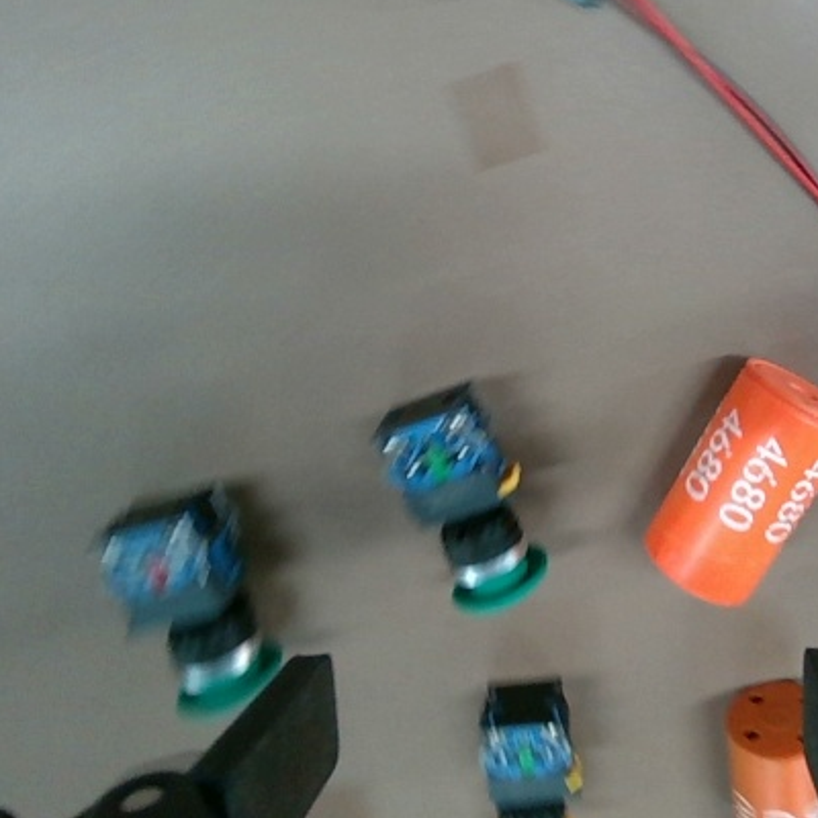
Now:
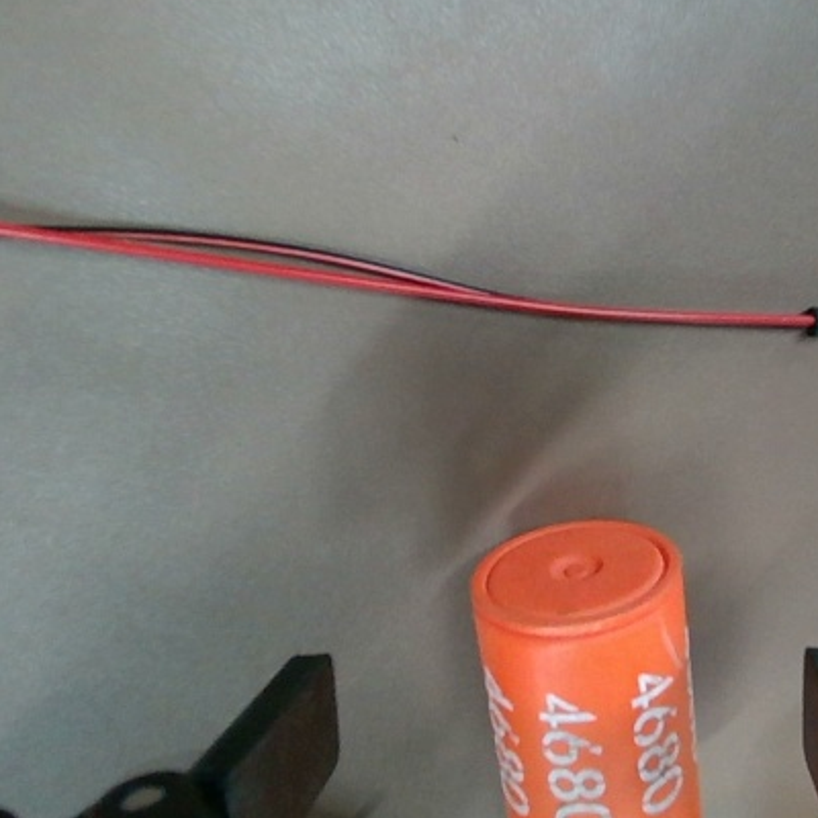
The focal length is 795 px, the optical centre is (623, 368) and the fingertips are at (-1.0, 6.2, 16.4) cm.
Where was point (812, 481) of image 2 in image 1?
out of view
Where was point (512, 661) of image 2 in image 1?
[762, 409]
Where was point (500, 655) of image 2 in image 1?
[753, 403]
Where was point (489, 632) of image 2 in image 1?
[755, 389]
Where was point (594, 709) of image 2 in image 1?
[788, 460]
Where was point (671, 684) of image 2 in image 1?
out of view
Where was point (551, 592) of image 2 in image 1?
[791, 391]
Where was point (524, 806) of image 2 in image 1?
[702, 495]
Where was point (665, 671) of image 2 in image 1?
out of view
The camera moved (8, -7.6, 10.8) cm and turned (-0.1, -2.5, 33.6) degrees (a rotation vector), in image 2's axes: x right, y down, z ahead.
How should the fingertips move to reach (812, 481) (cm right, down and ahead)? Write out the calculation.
Match in image 1: out of view, so can't triangulate
Depth ≈ 20.5 cm
Right of the camera = (x - centre x) * depth / focal length = (812 - 623) * 20.5 / 795 = 4.9 cm
Down from the camera = (y - centre y) * depth / focal length = (481 - 368) * 20.5 / 795 = 2.9 cm
Offset = (right, down, depth) - fingertips = (4.9, 2.9, 20.5) - (-1.0, 6.2, 16.4) = (5.9, -3.3, 4.1) cm
Between the fingers? no
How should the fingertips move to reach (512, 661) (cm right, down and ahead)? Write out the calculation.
Match in image 1: (762, 409)
Lens distortion: small
With the camera's turn undone = (762, 409) rotated by (0.1, 2.5, -33.6) degrees = (795, 314)
Disparity in y = 314 - 661 = -347 px
Pixels from centre = 314 - 368 = -54 px
Depth = (focal length * move down - pixels from centre * move ahead) / disparity = (795 * (-7.6) - (-54) * 10.8) / (-347) = (-6042 - (-583.2)) / (-347) = -5458.8 / (-347) = 15.7 cm
Right of the camera = (x - centre x) * depth / focal length = (512 - 623) * 15.7 / 795 = -2.2 cm
Down from the camera = (y - centre y) * depth / focal length = (661 - 368) * 15.7 / 795 = 5.8 cm
Offset = (right, down, depth) - fingertips = (-2.2, 5.8, 15.7) - (-1.0, 6.2, 16.4) = (-1.2, -0.4, -0.7) cm
Between the fingers? yes
